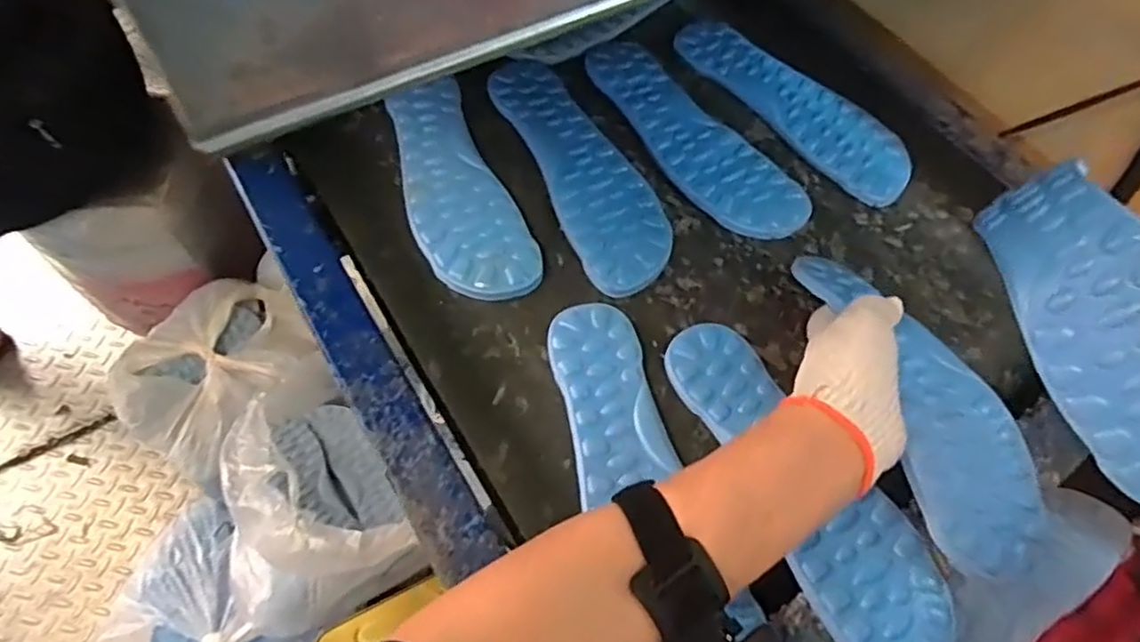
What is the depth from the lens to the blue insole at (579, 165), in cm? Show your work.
Edges: (524, 60), (647, 286)
Physical span parallel to the image plane: about 21.4 cm
Apparent span = sqrt((647 - 524)^2 + (286 - 60)^2) = 257 px
Focal length: about 650 px
Distance = focal length * physical span / apparent span = 650 * 21.4 / 257 = 54.1 cm
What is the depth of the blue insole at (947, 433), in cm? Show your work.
Edges: (833, 260), (1002, 577)
Physical span parallel to the image plane: about 22.9 cm
Apparent span = sqrt((1002 - 833)^2 + (577 - 260)^2) = 359 px
Distance = focal length * physical span / apparent span = 650 * 22.9 / 359 = 41.5 cm
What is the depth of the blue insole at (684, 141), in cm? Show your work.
Edges: (587, 53), (792, 234)
Physical span parallel to the image plane: about 23.8 cm
Apparent span = sqrt((792 - 587)^2 + (234 - 53)^2) = 273 px
Distance = focal length * physical span / apparent span = 650 * 23.8 / 273 = 56.7 cm
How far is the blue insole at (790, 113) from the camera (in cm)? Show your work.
Edges: (687, 25), (903, 191)
Physical span parallel to the image plane: about 24.8 cm
Apparent span = sqrt((903 - 687)^2 + (191 - 25)^2) = 272 px
Distance = focal length * physical span / apparent span = 650 * 24.8 / 272 = 59.3 cm
